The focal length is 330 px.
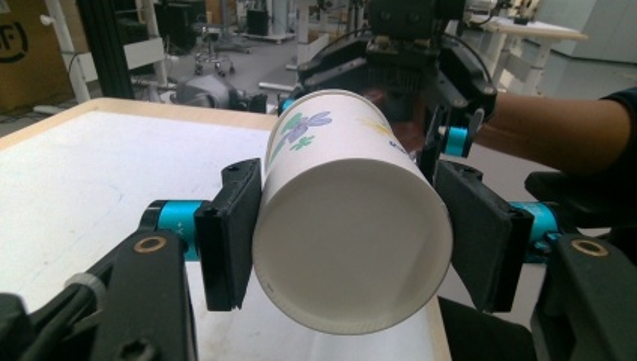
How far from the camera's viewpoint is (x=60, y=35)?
174.9cm

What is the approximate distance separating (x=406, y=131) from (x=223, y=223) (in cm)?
21.4

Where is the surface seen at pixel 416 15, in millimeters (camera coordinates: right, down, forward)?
(60, -101, 200)

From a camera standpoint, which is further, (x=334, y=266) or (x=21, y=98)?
(x=21, y=98)

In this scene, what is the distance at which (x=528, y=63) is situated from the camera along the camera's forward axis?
97.82 inches

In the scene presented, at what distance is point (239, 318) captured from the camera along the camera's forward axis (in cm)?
23.3

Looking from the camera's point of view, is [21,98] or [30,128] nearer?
[30,128]

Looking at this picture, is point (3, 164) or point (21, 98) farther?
point (21, 98)

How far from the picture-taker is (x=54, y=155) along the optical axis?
1.327ft

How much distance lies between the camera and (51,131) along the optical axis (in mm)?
461

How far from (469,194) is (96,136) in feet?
1.700

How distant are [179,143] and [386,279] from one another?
1.439 ft

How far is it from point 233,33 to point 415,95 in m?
5.103

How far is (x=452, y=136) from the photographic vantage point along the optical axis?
170 mm

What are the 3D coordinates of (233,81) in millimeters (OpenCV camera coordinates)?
(-752, -867, 2876)

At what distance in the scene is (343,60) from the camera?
0.233 meters

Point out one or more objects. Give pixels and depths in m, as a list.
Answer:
- paper cup [349,226]: 0.081 m

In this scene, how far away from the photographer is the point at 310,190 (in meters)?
0.079
